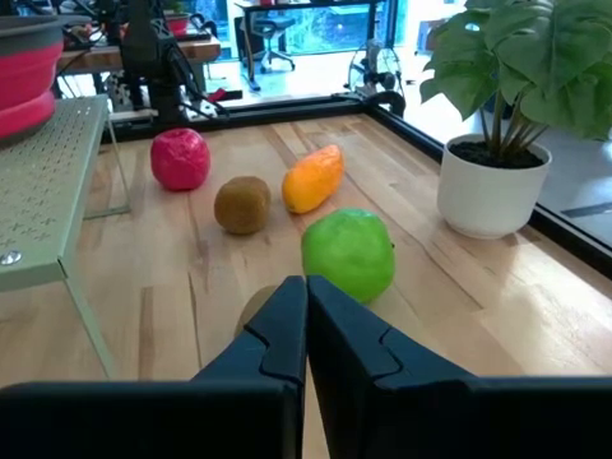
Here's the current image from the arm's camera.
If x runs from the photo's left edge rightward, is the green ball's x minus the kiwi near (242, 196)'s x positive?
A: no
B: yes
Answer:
B
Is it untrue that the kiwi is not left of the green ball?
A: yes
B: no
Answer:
A
